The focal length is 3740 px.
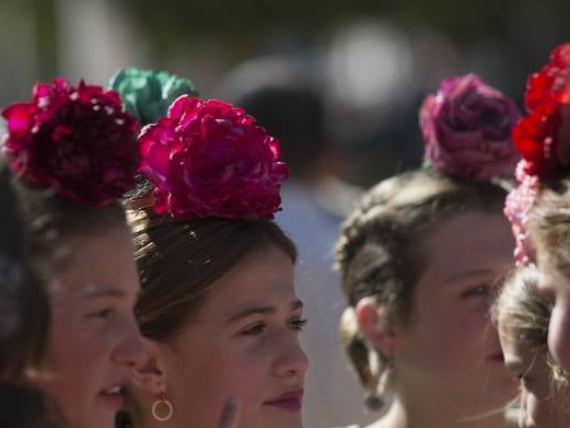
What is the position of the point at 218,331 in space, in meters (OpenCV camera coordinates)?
(-0.12, 0.21, 6.62)

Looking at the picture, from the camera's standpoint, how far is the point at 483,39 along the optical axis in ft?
122

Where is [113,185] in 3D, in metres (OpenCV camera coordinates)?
(-0.24, -0.04, 5.31)

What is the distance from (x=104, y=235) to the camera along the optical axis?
5.41 meters

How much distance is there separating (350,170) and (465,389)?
20835mm

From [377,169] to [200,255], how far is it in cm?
2132

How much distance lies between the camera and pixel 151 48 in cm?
3145

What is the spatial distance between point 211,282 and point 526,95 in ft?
4.67

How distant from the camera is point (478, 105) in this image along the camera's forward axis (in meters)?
8.04

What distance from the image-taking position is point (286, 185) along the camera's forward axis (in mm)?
12064

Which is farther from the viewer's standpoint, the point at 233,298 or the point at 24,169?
the point at 233,298

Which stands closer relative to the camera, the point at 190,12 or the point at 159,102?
the point at 159,102

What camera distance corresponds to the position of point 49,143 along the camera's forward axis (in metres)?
5.26

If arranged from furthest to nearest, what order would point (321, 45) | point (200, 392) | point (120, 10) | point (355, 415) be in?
point (321, 45) → point (120, 10) → point (355, 415) → point (200, 392)

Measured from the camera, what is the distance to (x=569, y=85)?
510 centimetres

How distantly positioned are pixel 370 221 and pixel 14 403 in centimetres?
417

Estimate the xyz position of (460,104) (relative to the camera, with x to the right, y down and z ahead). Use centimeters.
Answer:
(38, -24, 805)

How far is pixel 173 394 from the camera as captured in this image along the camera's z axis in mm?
6606

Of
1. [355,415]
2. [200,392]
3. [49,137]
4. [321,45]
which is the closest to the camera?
[49,137]

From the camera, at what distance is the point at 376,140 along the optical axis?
30000 mm

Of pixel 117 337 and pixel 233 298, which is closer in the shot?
pixel 117 337

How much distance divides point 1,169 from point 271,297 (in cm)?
253

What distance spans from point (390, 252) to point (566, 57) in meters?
2.72
